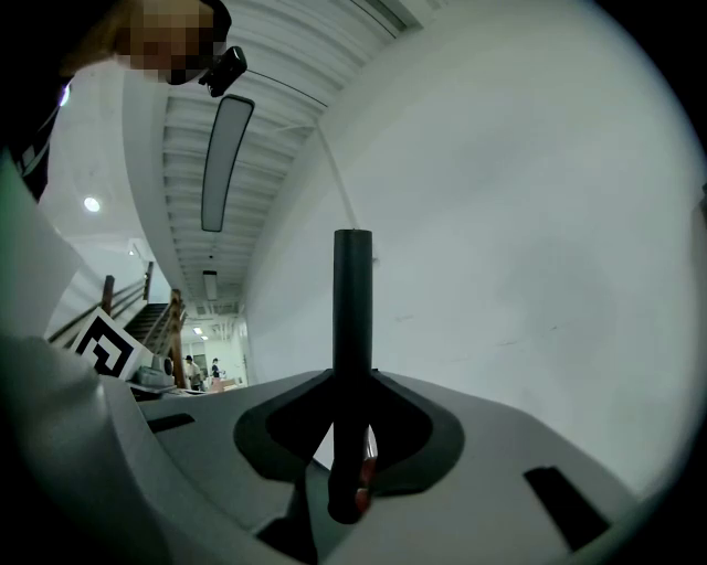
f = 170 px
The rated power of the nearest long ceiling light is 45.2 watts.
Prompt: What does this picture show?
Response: It shows a fisheye view from a gripper, with a dark upright cylinder in front of a plain pale wall inside a building.

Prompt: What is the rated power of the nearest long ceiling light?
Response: 45.2 watts

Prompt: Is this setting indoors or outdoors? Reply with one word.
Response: Indoors

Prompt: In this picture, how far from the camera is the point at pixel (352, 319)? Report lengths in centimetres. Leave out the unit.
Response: 9.6

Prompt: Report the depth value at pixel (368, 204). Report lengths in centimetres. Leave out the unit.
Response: 61.2

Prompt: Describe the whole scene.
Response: A wide fisheye view looks past grey and black gripper parts, with a dark cylindrical object standing upright in the middle. A large pale wall fills the right side, while a staircase, a black-and-white square marker and some people far off are on the left. Long light fixtures hang from a ribbed ceiling above.

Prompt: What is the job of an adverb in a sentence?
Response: An adverb modifies a verb, an adjective or another adverb.

